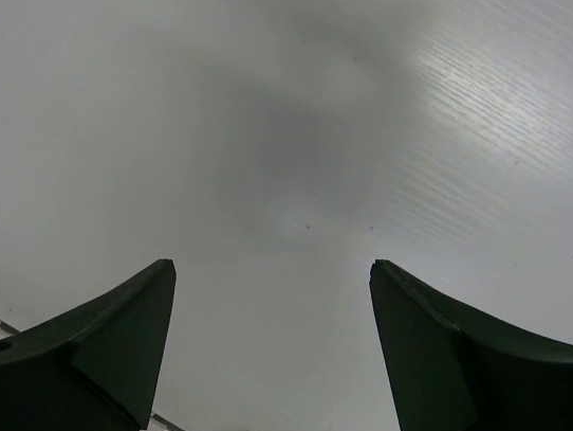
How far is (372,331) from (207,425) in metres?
0.181

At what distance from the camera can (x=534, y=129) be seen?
22.4cm

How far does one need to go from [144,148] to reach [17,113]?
0.102 metres

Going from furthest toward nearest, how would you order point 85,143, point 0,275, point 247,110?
point 0,275 → point 85,143 → point 247,110

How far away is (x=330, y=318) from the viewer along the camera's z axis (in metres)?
0.297

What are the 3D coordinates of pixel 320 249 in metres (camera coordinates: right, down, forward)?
(0.023, 0.022, 0.278)

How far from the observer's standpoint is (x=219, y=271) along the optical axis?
0.303m

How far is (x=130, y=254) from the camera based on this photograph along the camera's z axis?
315mm

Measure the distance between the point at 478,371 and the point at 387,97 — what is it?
7.41 inches

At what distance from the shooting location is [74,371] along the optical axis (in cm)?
7.4

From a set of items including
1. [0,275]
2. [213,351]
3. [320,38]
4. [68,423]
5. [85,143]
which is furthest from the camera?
[0,275]

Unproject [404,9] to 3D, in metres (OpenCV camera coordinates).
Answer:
(0.062, -0.108, 0.216)

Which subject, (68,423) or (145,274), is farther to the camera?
(145,274)

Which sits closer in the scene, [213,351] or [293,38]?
[293,38]

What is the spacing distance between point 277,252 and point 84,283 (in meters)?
0.170

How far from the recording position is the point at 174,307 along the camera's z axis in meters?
0.325

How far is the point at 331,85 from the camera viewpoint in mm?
238

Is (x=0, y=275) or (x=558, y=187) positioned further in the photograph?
(x=0, y=275)

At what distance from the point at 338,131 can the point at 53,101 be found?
19.8 centimetres

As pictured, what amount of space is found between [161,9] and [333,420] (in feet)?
1.048

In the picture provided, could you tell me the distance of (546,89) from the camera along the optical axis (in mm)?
216

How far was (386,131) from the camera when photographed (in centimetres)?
24.1

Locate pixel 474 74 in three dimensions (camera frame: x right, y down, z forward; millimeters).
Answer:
(100, -75, 220)
